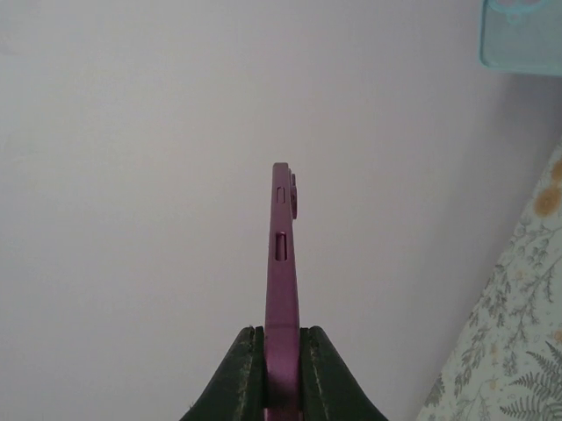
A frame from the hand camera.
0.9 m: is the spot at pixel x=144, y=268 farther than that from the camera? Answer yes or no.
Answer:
no
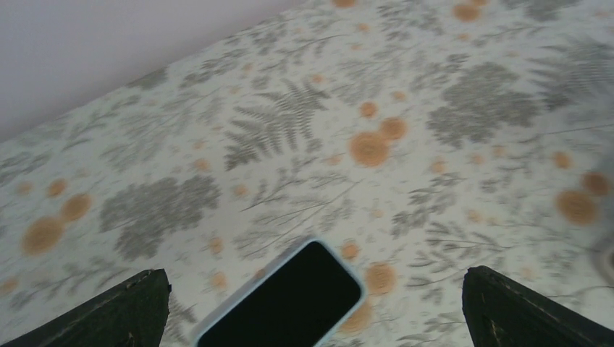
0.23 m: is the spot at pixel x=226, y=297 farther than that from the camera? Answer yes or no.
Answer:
yes
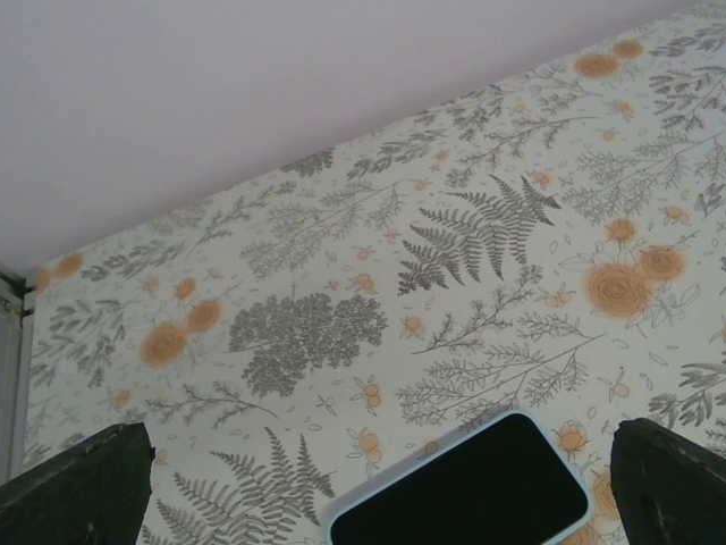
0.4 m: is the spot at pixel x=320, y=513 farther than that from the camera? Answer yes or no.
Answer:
no
